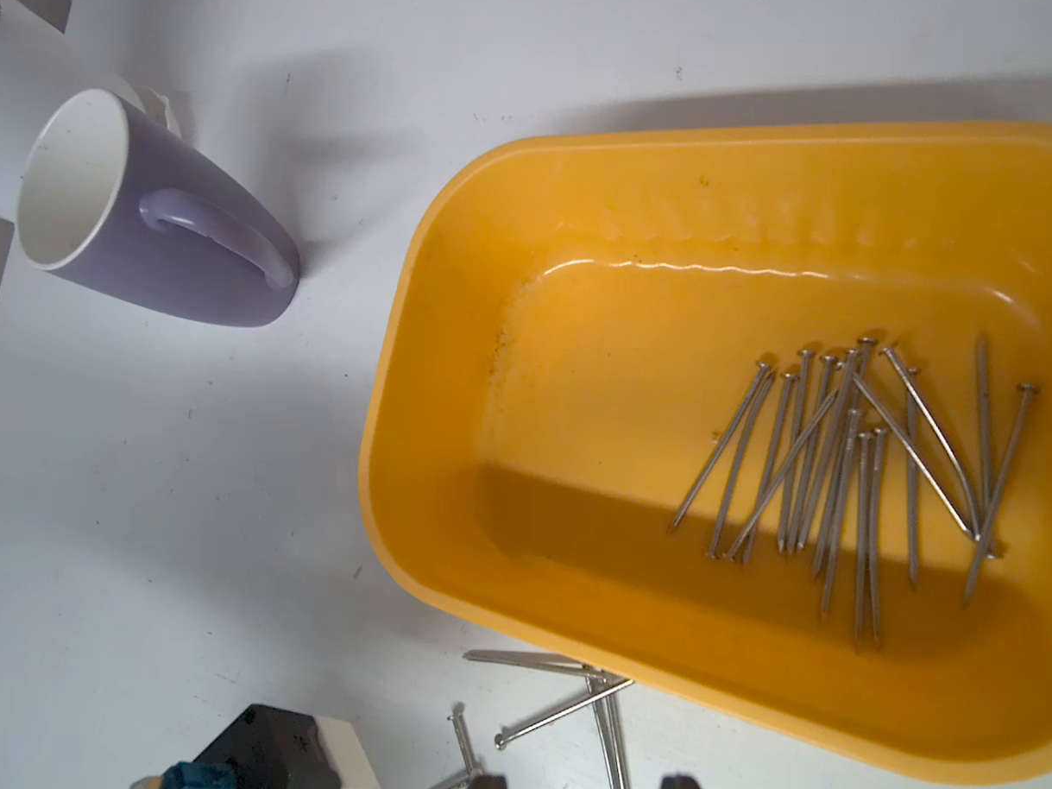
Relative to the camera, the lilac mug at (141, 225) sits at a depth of 25 centimeters.
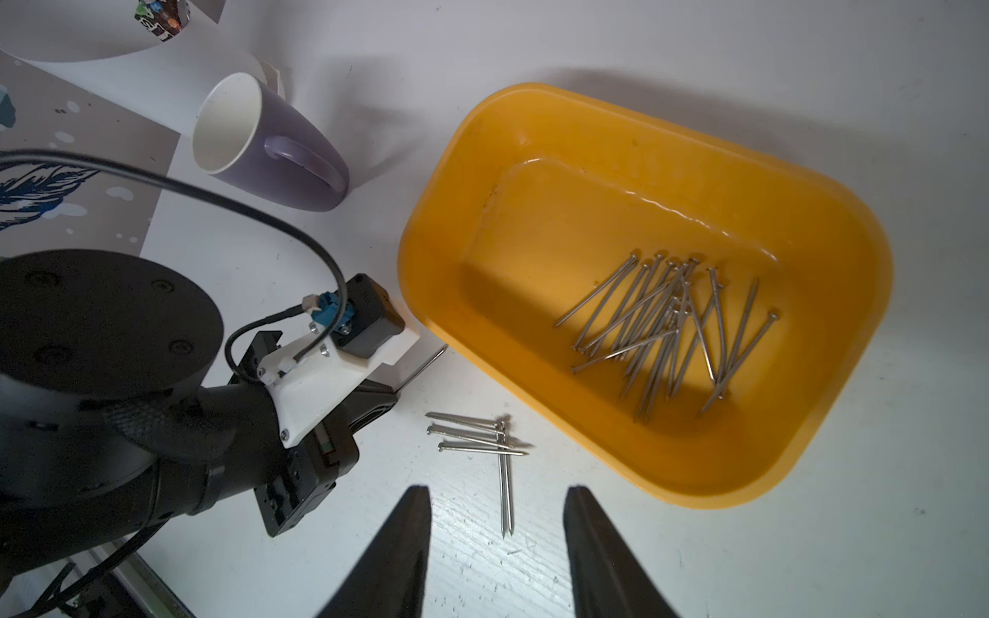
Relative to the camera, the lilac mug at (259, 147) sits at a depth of 26 centimeters.
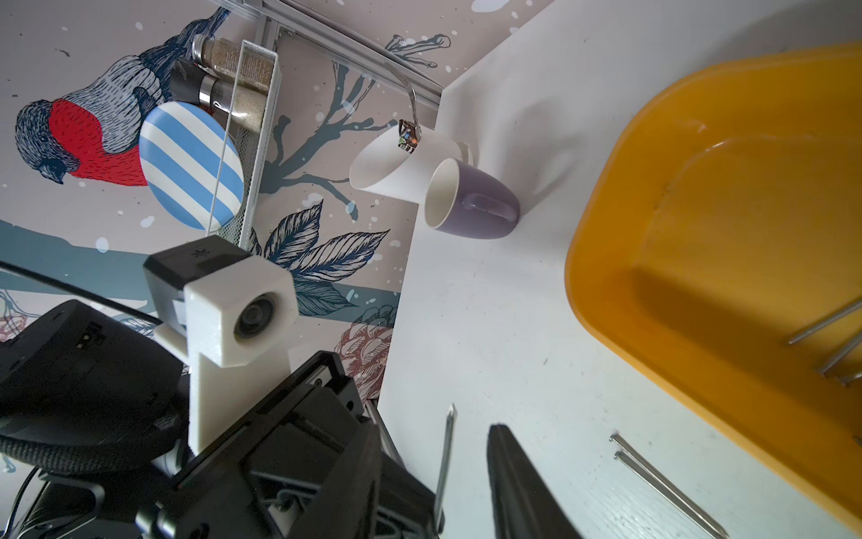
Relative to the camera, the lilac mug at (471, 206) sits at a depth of 33 centimeters.
